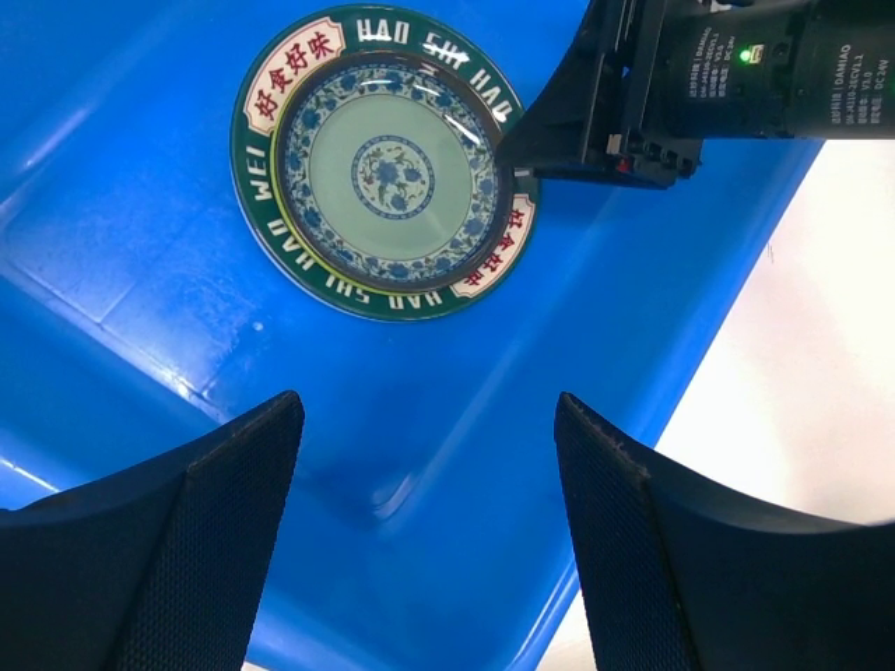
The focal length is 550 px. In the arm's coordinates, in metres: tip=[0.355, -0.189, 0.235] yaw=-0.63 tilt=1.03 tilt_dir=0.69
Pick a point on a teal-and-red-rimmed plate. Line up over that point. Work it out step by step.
Teal-and-red-rimmed plate: at (301, 58)
Where the gripper would land: (310, 398)
Offset right in the picture ≈ -0.017 m
Offset up in the picture ≈ 0.200 m
Picture right, in the arm's axes = (cos(yaw), sin(yaw)) = (cos(-0.63), sin(-0.63)) = (0.808, -0.589)
Picture up, in the arm's axes = (-sin(yaw), cos(yaw)) = (0.589, 0.808)
Move = offset right · picture right + offset up · picture up = -0.017 · (0.808, -0.589) + 0.200 · (0.589, 0.808) = (0.104, 0.172) m
Goal = tip + move = (0.355, -0.189) + (0.104, 0.172) = (0.459, -0.017) m
Length of the move = √(0.104² + 0.172²) = 0.201 m
Lined up to begin with (within 0.02 m)? 0.201 ≥ 0.02, so no
